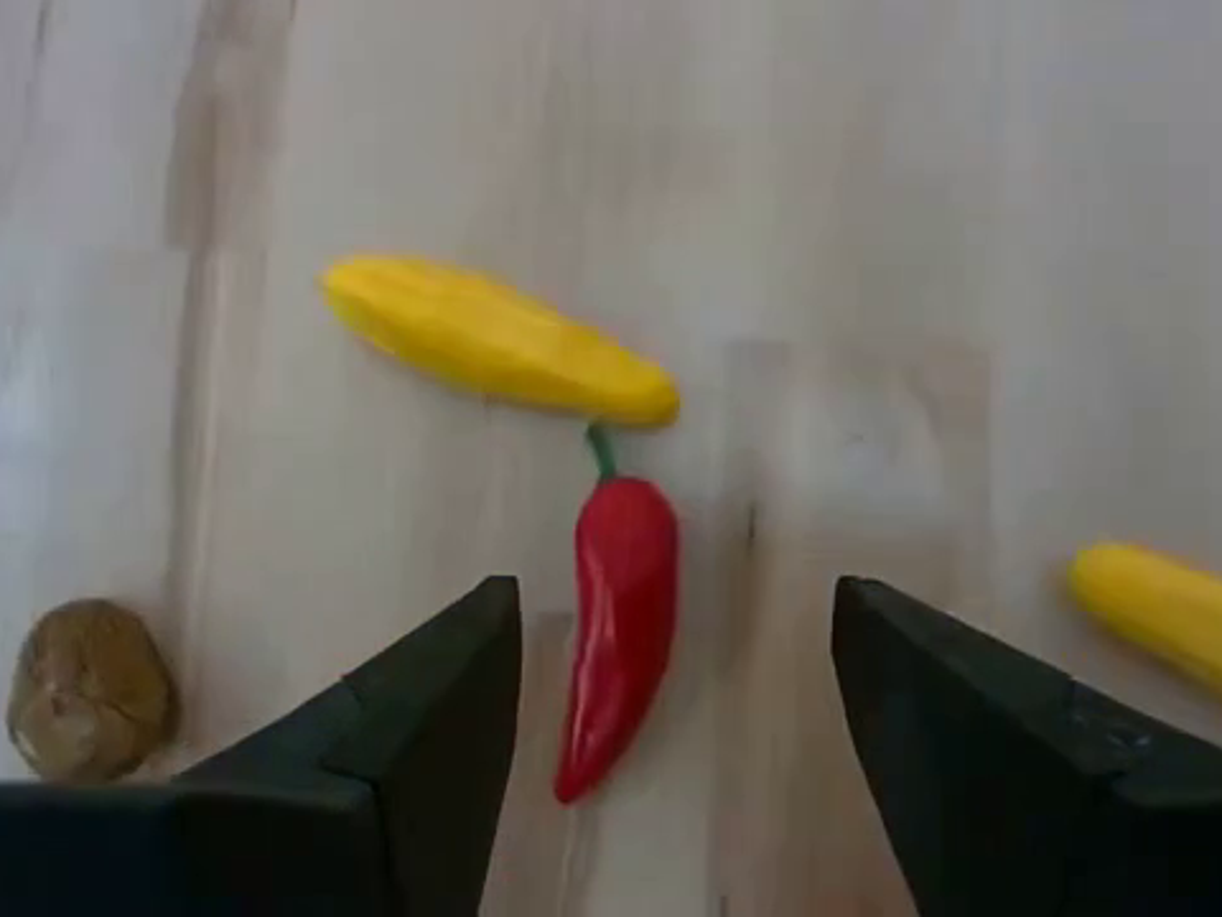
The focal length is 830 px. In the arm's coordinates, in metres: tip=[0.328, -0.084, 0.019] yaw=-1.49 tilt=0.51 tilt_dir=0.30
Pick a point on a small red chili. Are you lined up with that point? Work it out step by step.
Small red chili: at (630, 523)
Spot straight below the gripper: (687, 607)
Error right in the image ≈ -0.008 m
Error up in the image ≈ 0.013 m
Image right, in the arm's axes = (cos(yaw), sin(yaw)) = (cos(-1.49), sin(-1.49)) = (0.081, -0.997)
Image up, in the arm's axes = (-sin(yaw), cos(yaw)) = (0.997, 0.081)
Move = error right · image right + error up · image up = -0.008 · (0.081, -0.997) + 0.013 · (0.997, 0.081) = (0.012, 0.009) m
New position = tip + move = (0.328, -0.084) + (0.012, 0.009) = (0.340, -0.075) m
Length of the move = √(0.012² + 0.009²) = 0.015 m
Lined up (within 0.02 m)? 0.015 < 0.02, so yes
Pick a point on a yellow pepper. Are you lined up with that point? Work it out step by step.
Yellow pepper: at (431, 309)
Spot straight below the gripper: (687, 607)
Error right in the image ≈ -0.039 m
Error up in the image ≈ 0.047 m
Image right, in the arm's axes = (cos(yaw), sin(yaw)) = (cos(-1.49), sin(-1.49)) = (0.081, -0.997)
Image up, in the arm's axes = (-sin(yaw), cos(yaw)) = (0.997, 0.081)
Move = error right · image right + error up · image up = -0.039 · (0.081, -0.997) + 0.047 · (0.997, 0.081) = (0.044, 0.043) m
New position = tip + move = (0.328, -0.084) + (0.044, 0.043) = (0.372, -0.041) m
Length of the move = √(0.044² + 0.043²) = 0.062 m
Lined up (within 0.02 m)? 0.062 ≥ 0.02, so no
